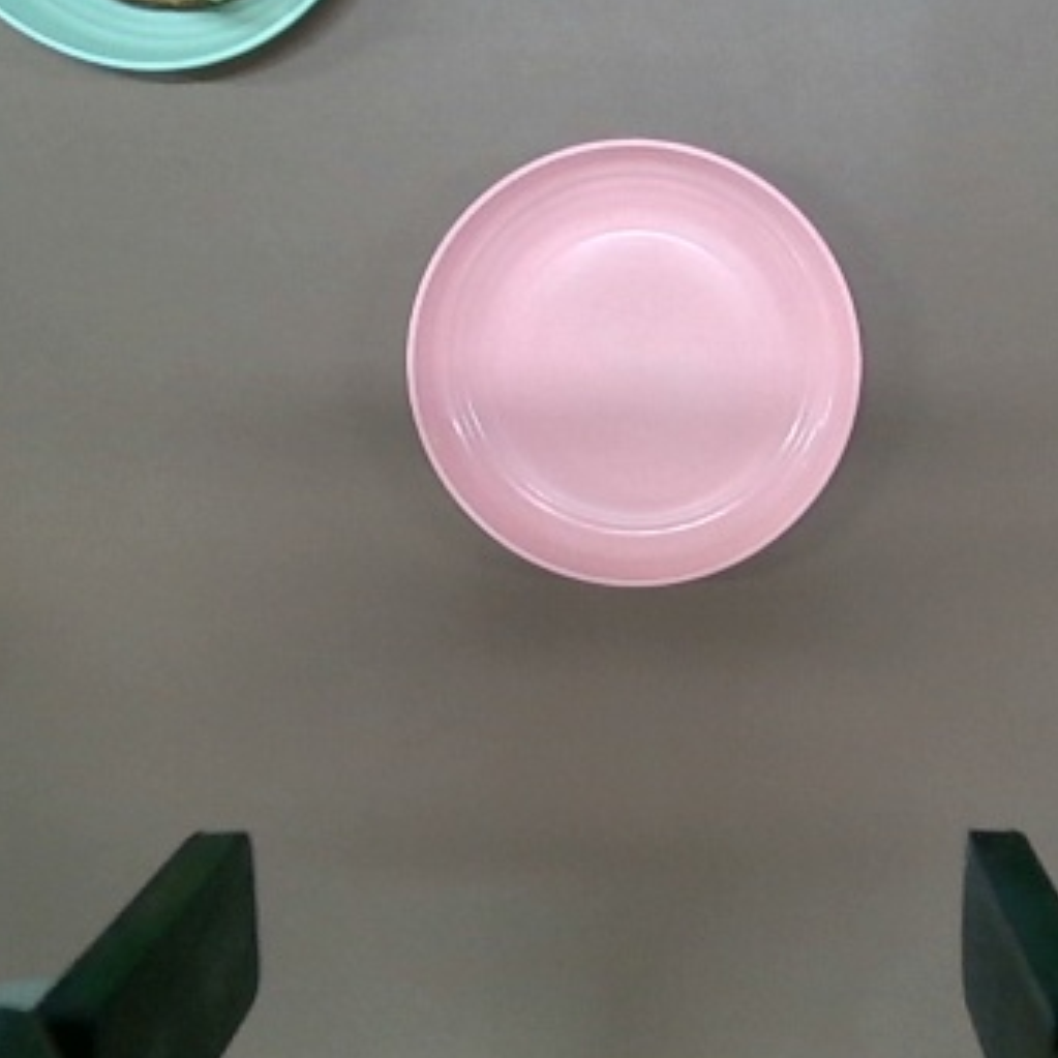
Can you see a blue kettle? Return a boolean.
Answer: false
Measure the width of the pink plate at 637,361 from the image. Give it in cm. Tell me briefly.
Answer: Just about 19.8 centimetres.
